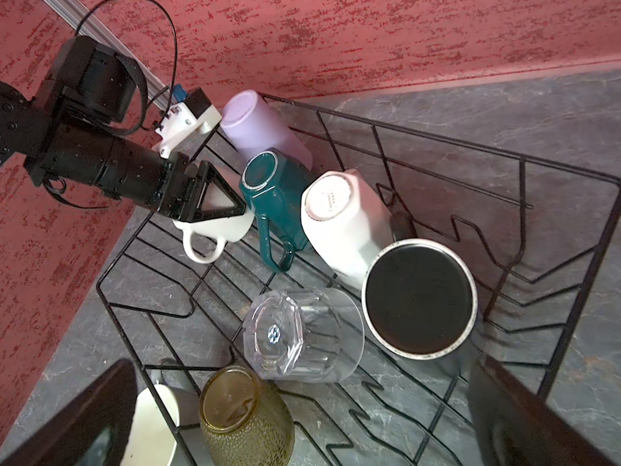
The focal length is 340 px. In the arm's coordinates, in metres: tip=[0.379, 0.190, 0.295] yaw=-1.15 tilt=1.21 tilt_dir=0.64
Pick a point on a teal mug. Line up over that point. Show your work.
Teal mug: at (274, 183)
Spot straight below the gripper: (462, 445)
Error right in the image ≈ -0.101 m
Error up in the image ≈ 0.204 m
Image right, in the arm's axes = (cos(yaw), sin(yaw)) = (cos(-1.15), sin(-1.15)) = (0.408, -0.913)
Image up, in the arm's axes = (-sin(yaw), cos(yaw)) = (0.913, 0.408)
Move = error right × image right + error up × image up = -0.101 × (0.408, -0.913) + 0.204 × (0.913, 0.408) = (0.145, 0.175) m
Goal = tip + move = (0.379, 0.190) + (0.145, 0.175) = (0.524, 0.365) m
Length of the move = √(0.145² + 0.175²) = 0.227 m
Already lined up (within 0.02 m)? 0.227 ≥ 0.02, so no
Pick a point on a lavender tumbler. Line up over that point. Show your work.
Lavender tumbler: at (254, 128)
Spot straight below the gripper: (462, 445)
Error right in the image ≈ -0.130 m
Error up in the image ≈ 0.294 m
Image right, in the arm's axes = (cos(yaw), sin(yaw)) = (cos(-1.15), sin(-1.15)) = (0.408, -0.913)
Image up, in the arm's axes = (-sin(yaw), cos(yaw)) = (0.913, 0.408)
Move = error right × image right + error up × image up = -0.130 × (0.408, -0.913) + 0.294 × (0.913, 0.408) = (0.215, 0.239) m
Goal = tip + move = (0.379, 0.190) + (0.215, 0.239) = (0.594, 0.429) m
Length of the move = √(0.215² + 0.239²) = 0.321 m
Already lined up (within 0.02 m)? 0.321 ≥ 0.02, so no
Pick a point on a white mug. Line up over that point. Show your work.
White mug: at (345, 216)
Spot straight below the gripper: (462, 445)
Error right in the image ≈ -0.029 m
Error up in the image ≈ 0.141 m
Image right, in the arm's axes = (cos(yaw), sin(yaw)) = (cos(-1.15), sin(-1.15)) = (0.408, -0.913)
Image up, in the arm's axes = (-sin(yaw), cos(yaw)) = (0.913, 0.408)
Move = error right × image right + error up × image up = -0.029 × (0.408, -0.913) + 0.141 × (0.913, 0.408) = (0.117, 0.084) m
Goal = tip + move = (0.379, 0.190) + (0.117, 0.084) = (0.496, 0.274) m
Length of the move = √(0.117² + 0.084²) = 0.144 m
Already lined up (within 0.02 m)? 0.144 ≥ 0.02, so no
